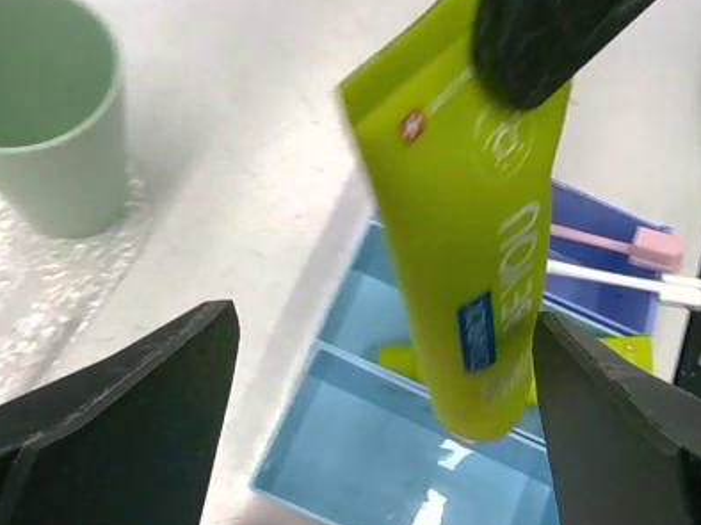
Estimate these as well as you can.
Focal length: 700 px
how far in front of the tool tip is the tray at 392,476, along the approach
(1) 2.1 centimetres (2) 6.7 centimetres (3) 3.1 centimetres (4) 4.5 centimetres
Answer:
2
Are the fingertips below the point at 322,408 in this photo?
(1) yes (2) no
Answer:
2
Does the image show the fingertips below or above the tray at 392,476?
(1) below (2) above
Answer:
2
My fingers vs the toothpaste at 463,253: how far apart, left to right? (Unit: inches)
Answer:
Right 0.6 inches.
